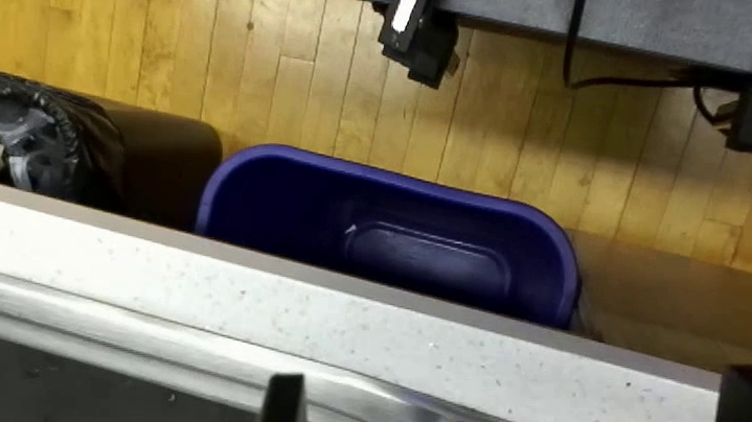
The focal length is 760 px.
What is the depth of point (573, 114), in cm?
114.8
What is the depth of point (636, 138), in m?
1.138
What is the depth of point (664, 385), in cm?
36.8
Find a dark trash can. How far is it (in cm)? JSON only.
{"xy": [442, 241], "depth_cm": 111.9}
